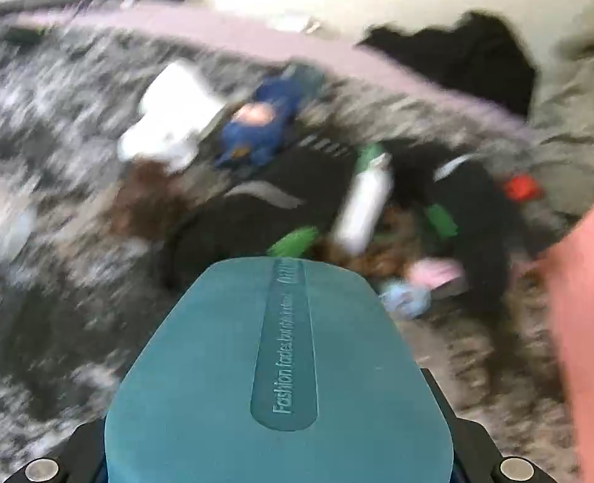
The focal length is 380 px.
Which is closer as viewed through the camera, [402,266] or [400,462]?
[400,462]

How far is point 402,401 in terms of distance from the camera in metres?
0.083

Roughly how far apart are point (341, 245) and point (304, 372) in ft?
0.677

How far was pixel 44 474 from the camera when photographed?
2.43 inches

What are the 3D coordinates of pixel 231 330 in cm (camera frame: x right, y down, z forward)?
(-1.7, 2.3, 10.3)

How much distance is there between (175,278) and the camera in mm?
261

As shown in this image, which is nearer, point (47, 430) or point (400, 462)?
point (400, 462)

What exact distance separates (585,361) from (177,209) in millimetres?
347

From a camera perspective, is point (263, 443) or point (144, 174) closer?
point (263, 443)

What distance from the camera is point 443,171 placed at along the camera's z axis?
1.083ft

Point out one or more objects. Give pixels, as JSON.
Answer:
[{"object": "teal glasses case", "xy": [279, 431]}]

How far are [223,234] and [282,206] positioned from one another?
0.050 meters

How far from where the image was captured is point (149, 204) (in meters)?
0.288

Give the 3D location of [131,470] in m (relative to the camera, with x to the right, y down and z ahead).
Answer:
(-0.030, 0.042, 0.061)

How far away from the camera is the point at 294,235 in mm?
279

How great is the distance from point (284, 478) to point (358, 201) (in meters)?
0.260

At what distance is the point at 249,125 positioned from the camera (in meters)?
0.338

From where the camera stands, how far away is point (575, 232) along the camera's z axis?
30.8 centimetres
